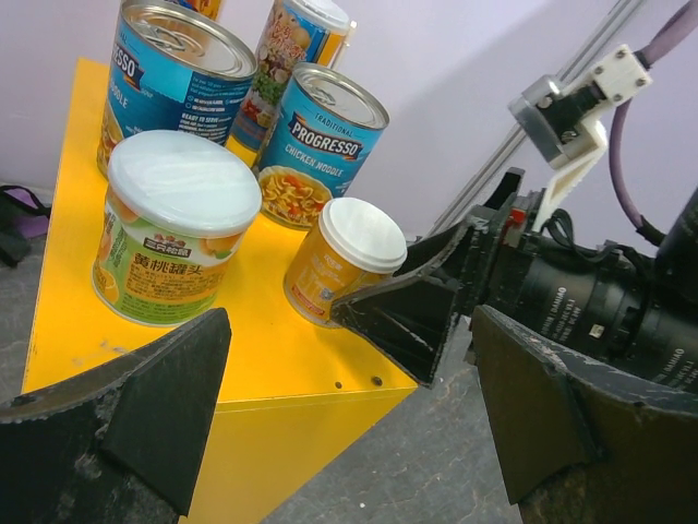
Tell me the coordinates of the white lid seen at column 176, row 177 in the camera's frame of reference, where the axes are x right, y down, z forward, in cm. -> (-8.8, -4.1, 20.9)
